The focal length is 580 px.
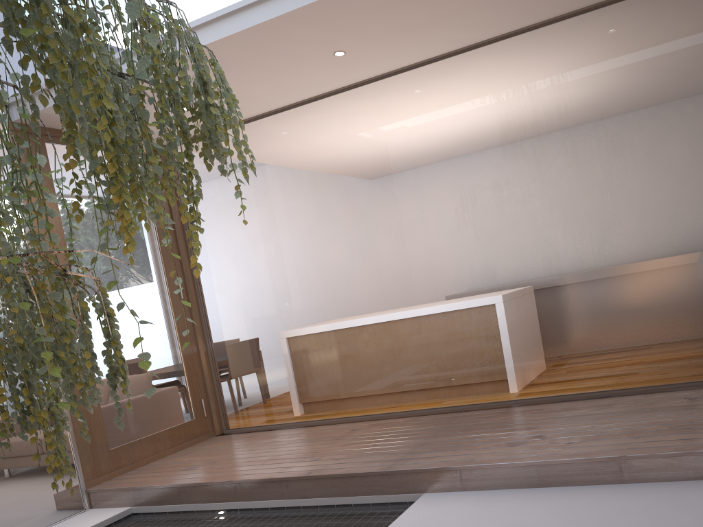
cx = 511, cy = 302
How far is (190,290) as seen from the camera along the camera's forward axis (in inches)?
189

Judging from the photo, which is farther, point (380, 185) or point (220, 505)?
point (380, 185)

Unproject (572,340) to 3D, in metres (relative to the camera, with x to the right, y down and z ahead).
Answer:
(0.39, 0.25, 3.86)

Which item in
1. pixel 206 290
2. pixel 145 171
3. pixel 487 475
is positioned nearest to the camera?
pixel 145 171

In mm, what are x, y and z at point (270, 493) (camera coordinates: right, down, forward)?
(-1395, 1114, 3362)

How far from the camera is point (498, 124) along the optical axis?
3.86 meters

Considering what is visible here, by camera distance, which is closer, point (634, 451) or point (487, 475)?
point (634, 451)

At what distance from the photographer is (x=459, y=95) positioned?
3.92 metres

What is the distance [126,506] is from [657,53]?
14.4 feet

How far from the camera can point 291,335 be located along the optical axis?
15.1ft

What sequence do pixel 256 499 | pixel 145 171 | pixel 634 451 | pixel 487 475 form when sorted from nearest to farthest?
pixel 145 171
pixel 634 451
pixel 487 475
pixel 256 499

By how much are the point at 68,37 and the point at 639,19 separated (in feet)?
10.2

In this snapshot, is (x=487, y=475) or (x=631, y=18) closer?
(x=487, y=475)

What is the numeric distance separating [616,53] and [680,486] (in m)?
2.57

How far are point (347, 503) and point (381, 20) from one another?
2.71 m

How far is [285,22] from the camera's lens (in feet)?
10.2

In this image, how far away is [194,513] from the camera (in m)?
3.54

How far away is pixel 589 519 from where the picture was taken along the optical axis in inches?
93.8

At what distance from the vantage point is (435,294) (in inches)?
163

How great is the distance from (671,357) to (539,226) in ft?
4.00

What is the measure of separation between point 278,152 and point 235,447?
2249mm

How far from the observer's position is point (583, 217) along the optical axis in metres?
3.74

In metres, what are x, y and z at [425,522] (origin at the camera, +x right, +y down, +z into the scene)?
(-0.39, 1.01, 2.66)
